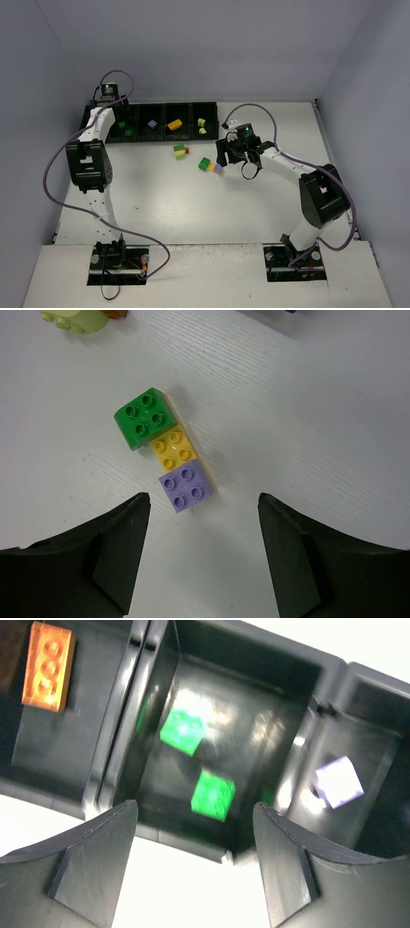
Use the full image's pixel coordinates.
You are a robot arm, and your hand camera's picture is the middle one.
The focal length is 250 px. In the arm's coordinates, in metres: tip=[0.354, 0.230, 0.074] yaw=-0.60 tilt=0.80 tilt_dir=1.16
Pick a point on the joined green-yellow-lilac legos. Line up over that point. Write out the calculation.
Joined green-yellow-lilac legos: pixel (168, 448)
Spot straight below the gripper: (219, 481)
Offset right in the image ≈ -0.041 m
Offset up in the image ≈ 0.029 m
Image right, in the arm's axes = (cos(yaw), sin(yaw)) = (cos(-0.60), sin(-0.60)) = (0.825, -0.565)
Image up, in the arm's axes = (-sin(yaw), cos(yaw)) = (0.565, 0.825)
Move = offset right * image right + offset up * image up = -0.041 * (0.825, -0.565) + 0.029 * (0.565, 0.825) = (-0.017, 0.047) m
Target = tip + move = (0.354, 0.230) + (-0.017, 0.047) = (0.337, 0.277) m
Length of the move = sqrt((-0.017)^2 + 0.047^2) = 0.050 m
Lined up to begin with (within 0.02 m)? 0.050 >= 0.02, so no
